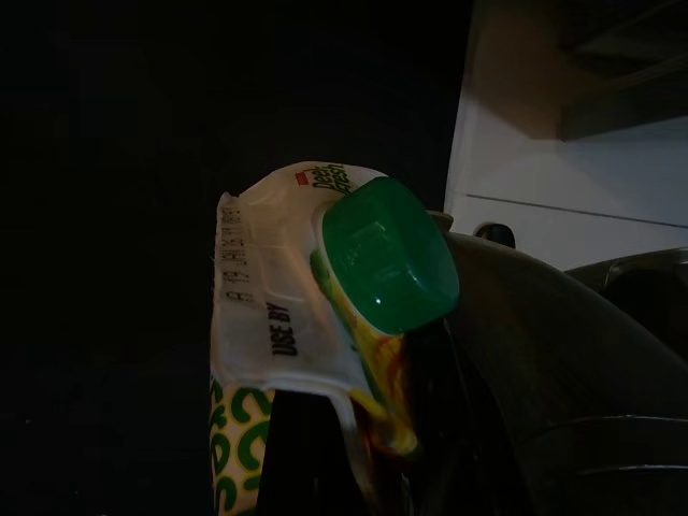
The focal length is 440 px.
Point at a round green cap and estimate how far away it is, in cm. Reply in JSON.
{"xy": [387, 253], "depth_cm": 6.9}
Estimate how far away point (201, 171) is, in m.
0.436
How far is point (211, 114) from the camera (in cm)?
43.3
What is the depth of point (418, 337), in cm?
7.7
